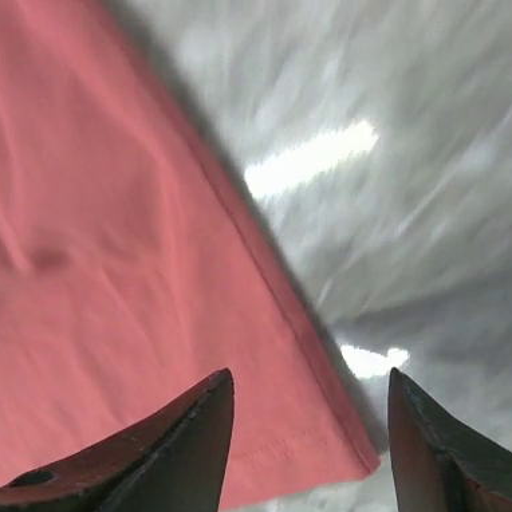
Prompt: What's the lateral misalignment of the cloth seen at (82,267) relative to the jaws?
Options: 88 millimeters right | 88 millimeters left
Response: 88 millimeters left

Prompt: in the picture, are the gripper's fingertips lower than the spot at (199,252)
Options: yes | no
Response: yes

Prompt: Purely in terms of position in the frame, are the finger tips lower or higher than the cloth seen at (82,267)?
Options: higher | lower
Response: lower

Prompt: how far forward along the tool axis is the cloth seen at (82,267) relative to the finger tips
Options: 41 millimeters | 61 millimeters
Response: 61 millimeters

